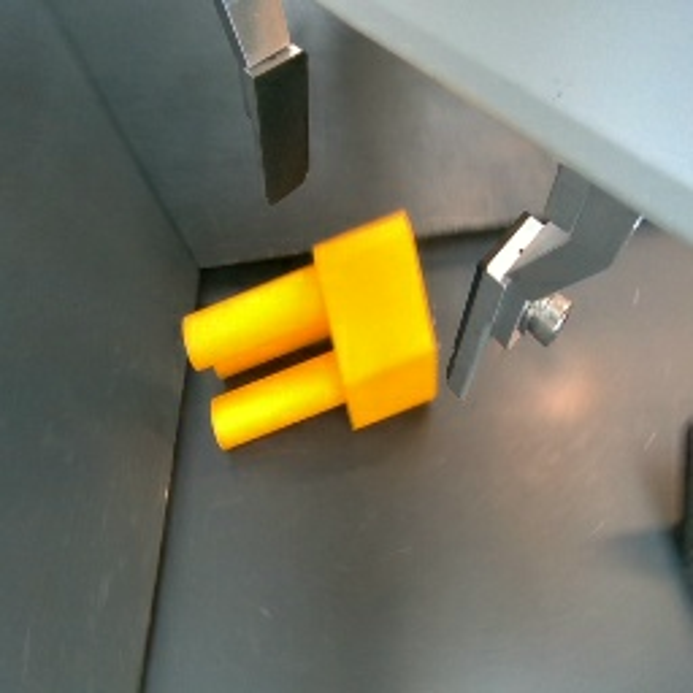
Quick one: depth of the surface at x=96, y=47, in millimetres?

238

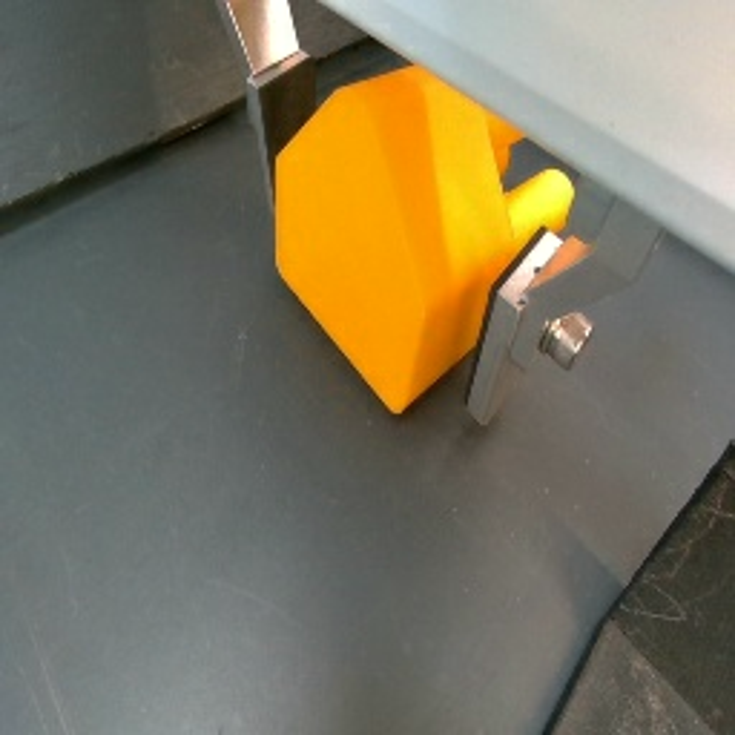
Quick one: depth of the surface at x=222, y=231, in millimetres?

174

